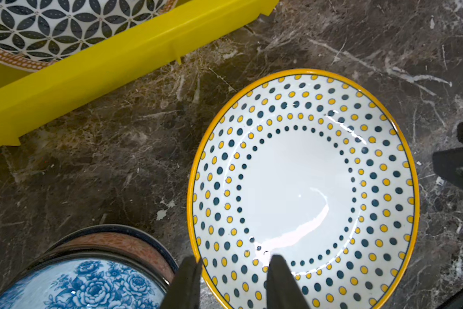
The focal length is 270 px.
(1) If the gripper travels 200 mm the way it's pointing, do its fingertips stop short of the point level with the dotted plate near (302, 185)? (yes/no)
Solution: no
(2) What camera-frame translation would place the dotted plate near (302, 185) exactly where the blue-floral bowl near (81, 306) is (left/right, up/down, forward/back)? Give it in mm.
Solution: left by 174 mm, then down by 69 mm, then back by 57 mm
